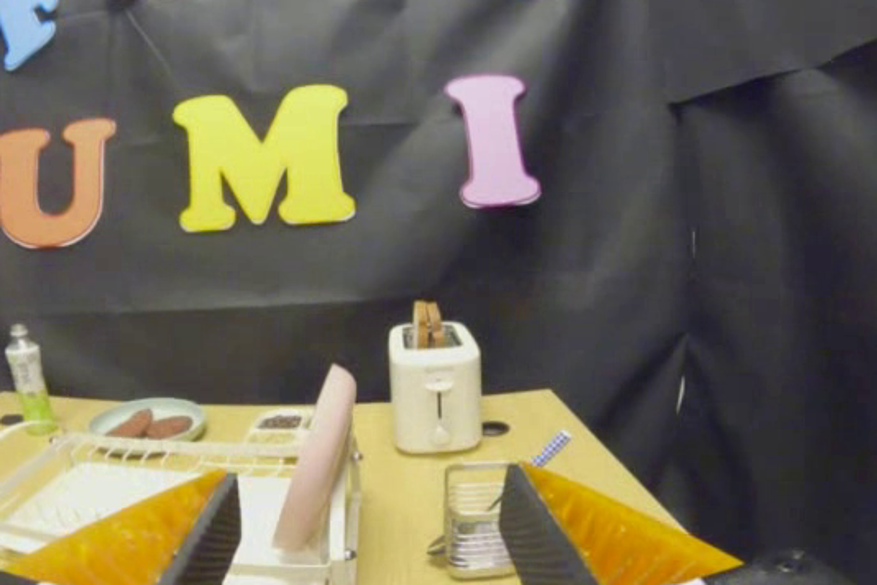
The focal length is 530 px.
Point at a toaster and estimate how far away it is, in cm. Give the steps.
Location: (436, 388)
Edges: (389, 389), (479, 385)
Apparent span = √((479 − 389)² + (389 − 385)²) = 90 px
Real span ≈ 12.0 cm
Depth = focal length × real span / apparent span = 530 × 12.0 / 90 = 70.7 cm
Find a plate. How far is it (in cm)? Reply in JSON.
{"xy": [316, 459], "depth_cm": 36.2}
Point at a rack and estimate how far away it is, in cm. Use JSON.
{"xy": [96, 488], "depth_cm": 53.3}
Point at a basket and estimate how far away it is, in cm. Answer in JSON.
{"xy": [473, 521], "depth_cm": 40.3}
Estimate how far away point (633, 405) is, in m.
1.032
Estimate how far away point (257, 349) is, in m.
0.997
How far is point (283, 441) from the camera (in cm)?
71.9
